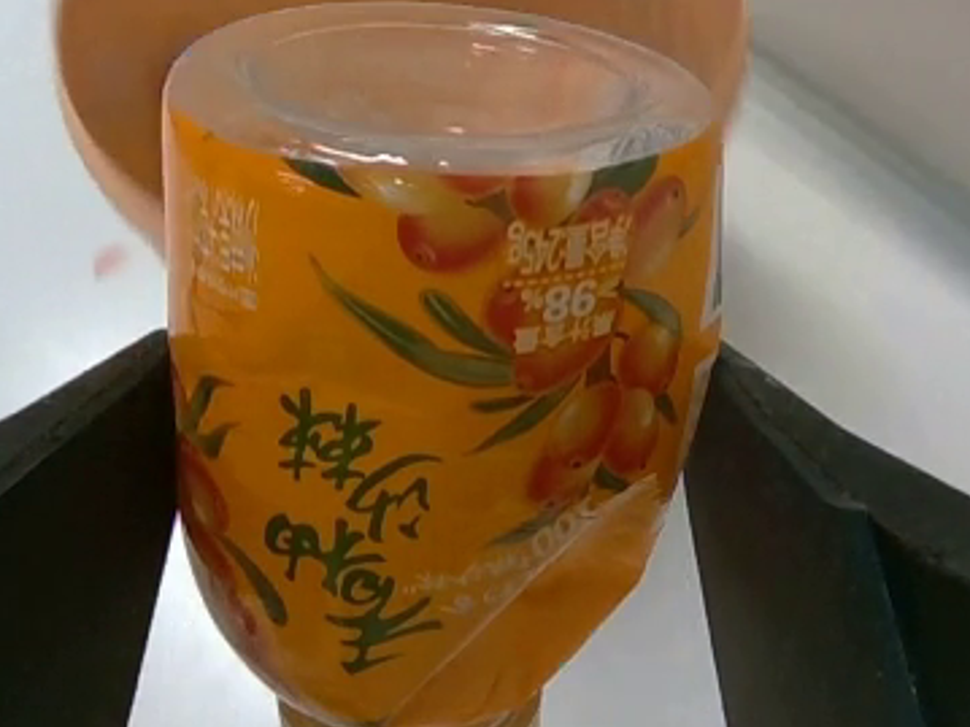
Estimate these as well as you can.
Q1. Locate the orange bottle with one point. If it isn't there, say N/A.
A1. (439, 366)

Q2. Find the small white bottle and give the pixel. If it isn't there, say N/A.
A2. N/A

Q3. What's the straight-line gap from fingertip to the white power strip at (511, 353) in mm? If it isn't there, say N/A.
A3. N/A

